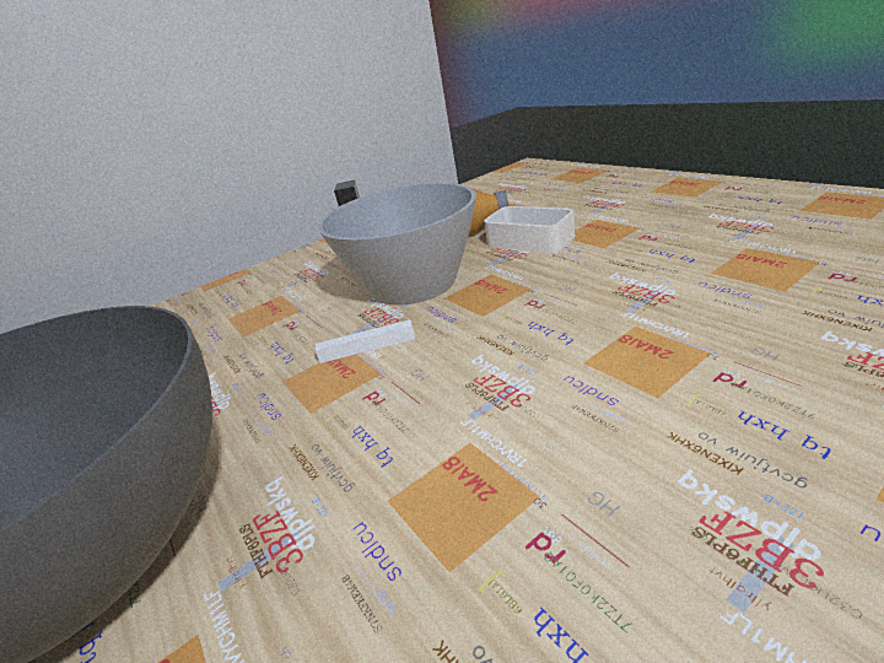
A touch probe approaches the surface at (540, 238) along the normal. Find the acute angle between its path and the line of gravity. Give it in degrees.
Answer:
90 deg.
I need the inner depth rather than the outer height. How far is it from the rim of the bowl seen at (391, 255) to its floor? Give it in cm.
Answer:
8.3 cm.
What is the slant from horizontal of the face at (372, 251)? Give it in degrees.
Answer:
72 deg.
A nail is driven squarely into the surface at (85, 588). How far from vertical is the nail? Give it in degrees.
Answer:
65 deg.
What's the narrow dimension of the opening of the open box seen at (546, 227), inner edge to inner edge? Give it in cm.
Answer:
4.9 cm.
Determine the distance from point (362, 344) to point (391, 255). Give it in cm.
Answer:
8.4 cm.
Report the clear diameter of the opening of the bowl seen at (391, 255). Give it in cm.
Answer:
15.3 cm.
